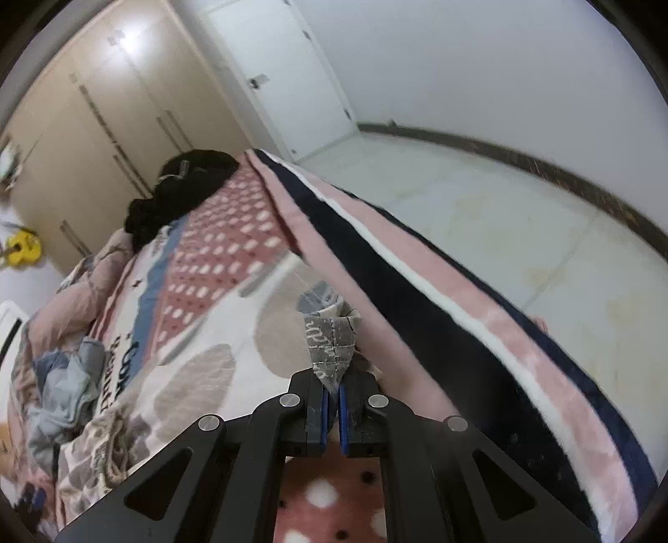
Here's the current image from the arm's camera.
Query: Which of pixel <358, 417> and pixel <187, 230> is the camera farther from?
Result: pixel <187, 230>
Query: is pixel <223, 280> closer than 30 inches to the camera
Result: Yes
Query: Distance of pixel <175, 163> relative to pixel <483, 381> in inches? Number only.
Result: 40
